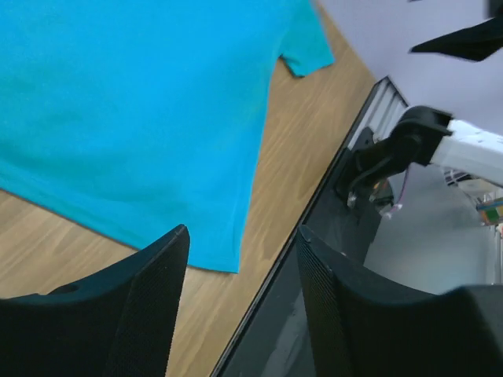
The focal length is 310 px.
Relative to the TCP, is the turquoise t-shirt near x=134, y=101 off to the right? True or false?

False.

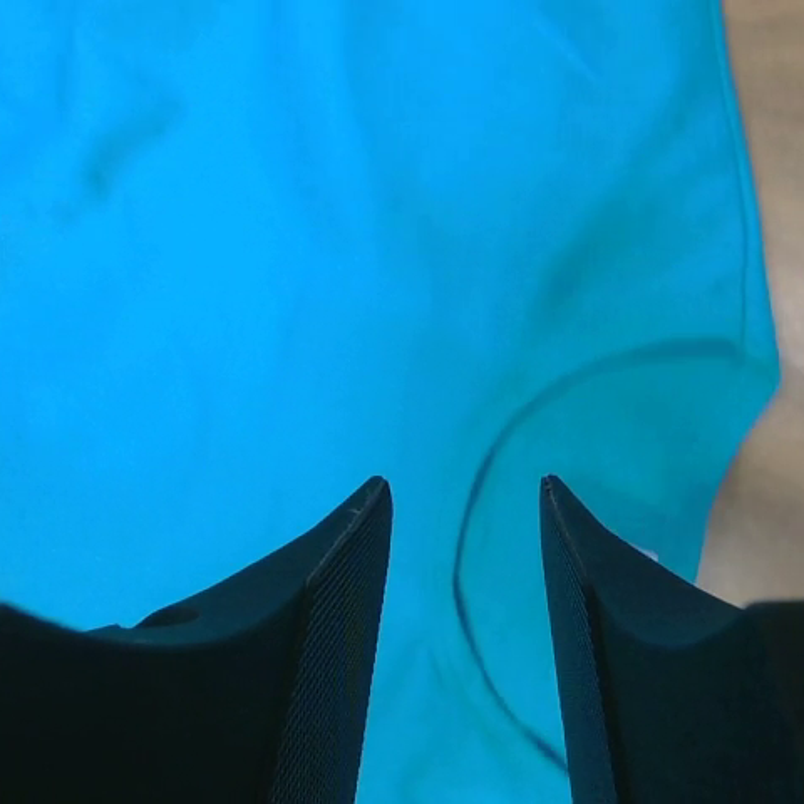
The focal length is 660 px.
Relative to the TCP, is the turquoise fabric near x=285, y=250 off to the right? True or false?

False.

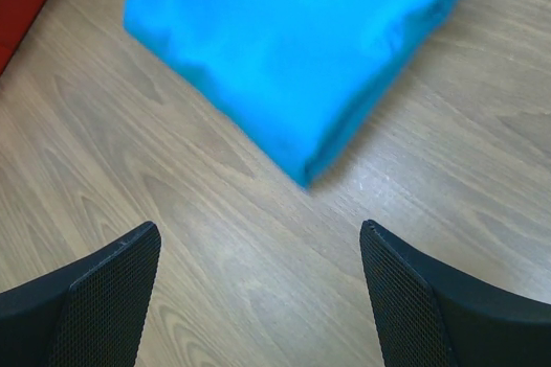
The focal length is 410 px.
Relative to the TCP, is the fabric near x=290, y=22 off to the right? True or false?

True.

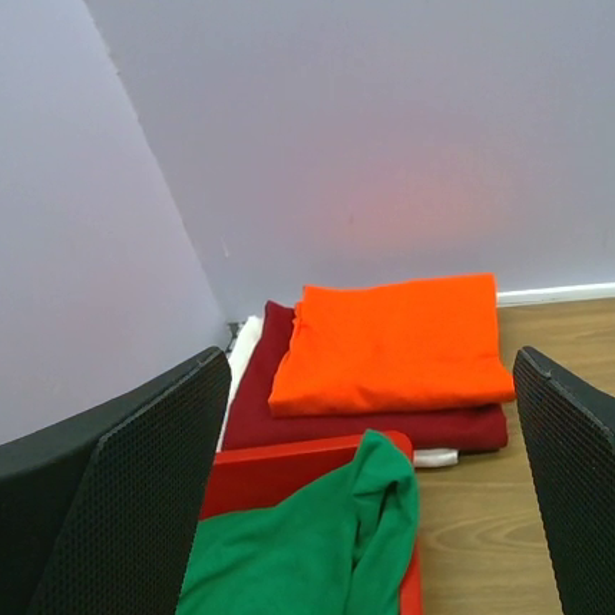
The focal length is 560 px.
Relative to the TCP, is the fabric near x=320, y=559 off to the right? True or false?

False.

